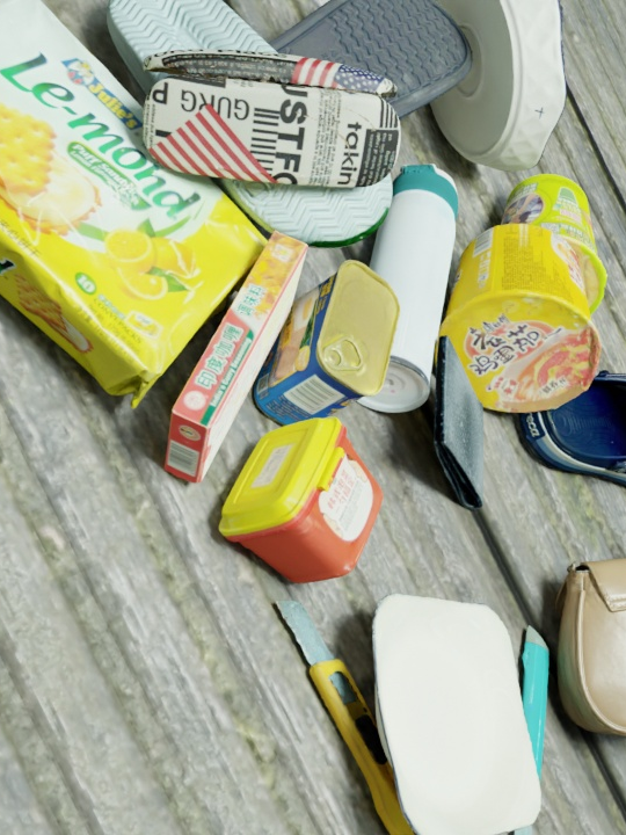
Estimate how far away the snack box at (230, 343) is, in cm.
68.6
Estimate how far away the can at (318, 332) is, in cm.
75.3
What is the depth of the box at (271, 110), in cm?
69.1
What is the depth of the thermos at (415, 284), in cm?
86.1
